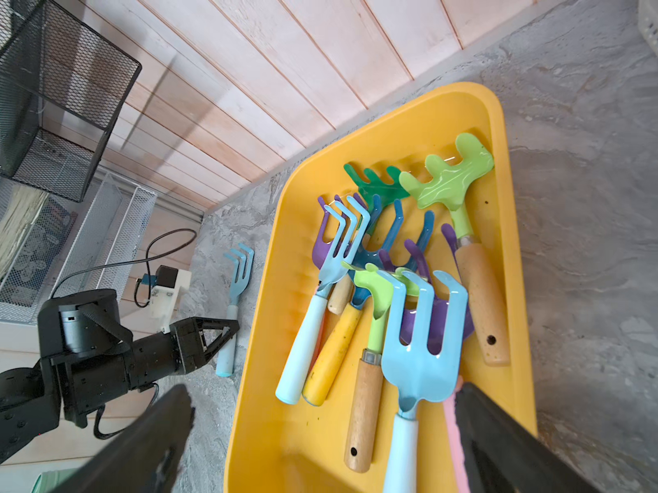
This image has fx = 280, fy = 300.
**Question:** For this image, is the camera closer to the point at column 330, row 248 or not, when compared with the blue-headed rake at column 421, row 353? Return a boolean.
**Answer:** false

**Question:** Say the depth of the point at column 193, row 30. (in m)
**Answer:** about 0.364m

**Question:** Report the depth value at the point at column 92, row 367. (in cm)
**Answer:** about 30.9cm

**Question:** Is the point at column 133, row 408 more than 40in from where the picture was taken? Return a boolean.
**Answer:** false

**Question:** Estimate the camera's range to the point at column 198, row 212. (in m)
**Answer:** about 0.796m

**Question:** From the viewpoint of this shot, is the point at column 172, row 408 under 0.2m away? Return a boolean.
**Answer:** true

